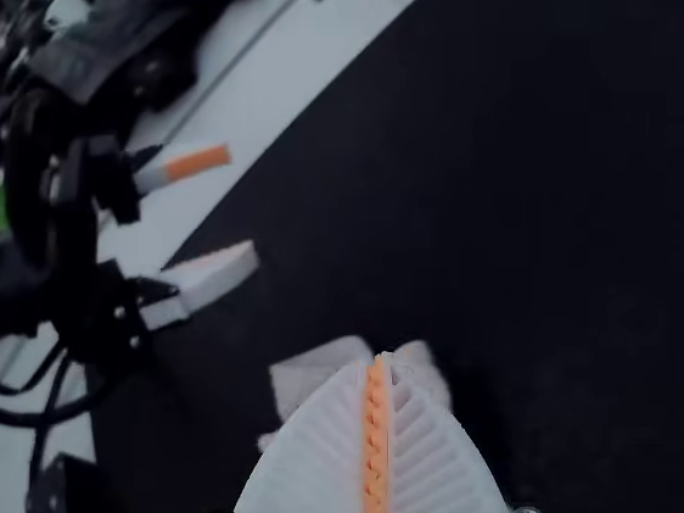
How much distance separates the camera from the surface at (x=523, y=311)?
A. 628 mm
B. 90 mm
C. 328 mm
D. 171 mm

C.

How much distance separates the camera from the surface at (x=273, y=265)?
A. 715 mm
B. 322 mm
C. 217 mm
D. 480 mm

D.

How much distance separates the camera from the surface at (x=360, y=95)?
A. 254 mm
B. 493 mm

B.

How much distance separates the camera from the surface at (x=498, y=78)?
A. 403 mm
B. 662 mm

A.

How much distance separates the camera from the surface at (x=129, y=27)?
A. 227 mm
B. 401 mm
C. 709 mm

C.

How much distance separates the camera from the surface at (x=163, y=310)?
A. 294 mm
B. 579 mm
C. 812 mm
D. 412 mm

A.

